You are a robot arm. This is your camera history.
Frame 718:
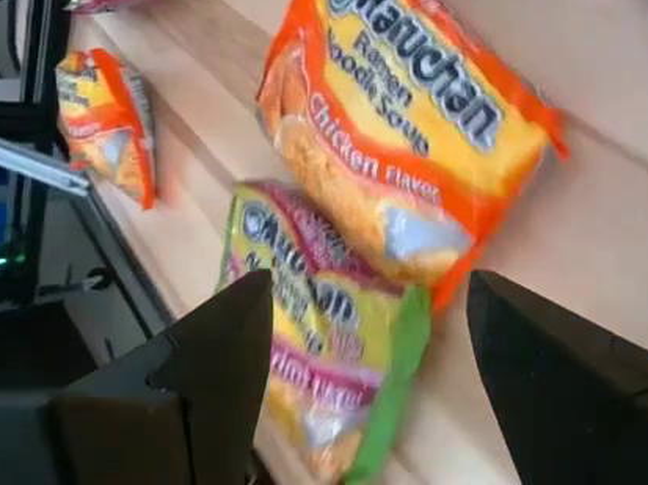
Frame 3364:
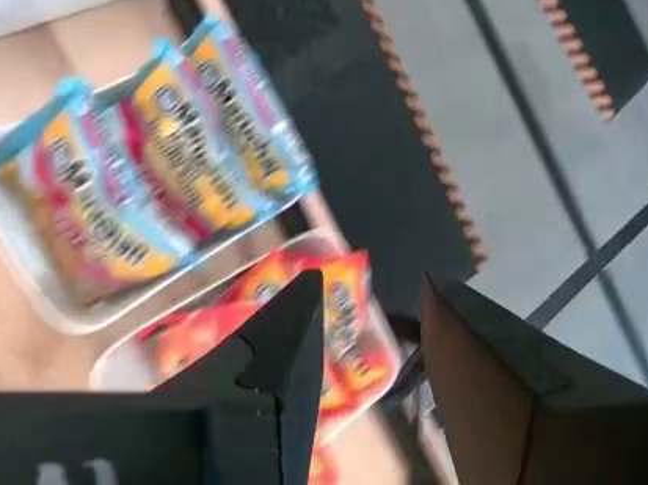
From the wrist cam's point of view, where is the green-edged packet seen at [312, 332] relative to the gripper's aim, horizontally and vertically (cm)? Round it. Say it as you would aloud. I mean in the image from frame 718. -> left by two centimetres / down by seven centimetres
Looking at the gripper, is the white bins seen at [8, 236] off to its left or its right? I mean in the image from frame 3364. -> left
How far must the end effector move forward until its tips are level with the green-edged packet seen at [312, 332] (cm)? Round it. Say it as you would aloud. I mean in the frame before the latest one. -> nine centimetres
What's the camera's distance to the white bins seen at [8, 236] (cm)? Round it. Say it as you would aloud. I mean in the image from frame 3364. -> thirty-two centimetres
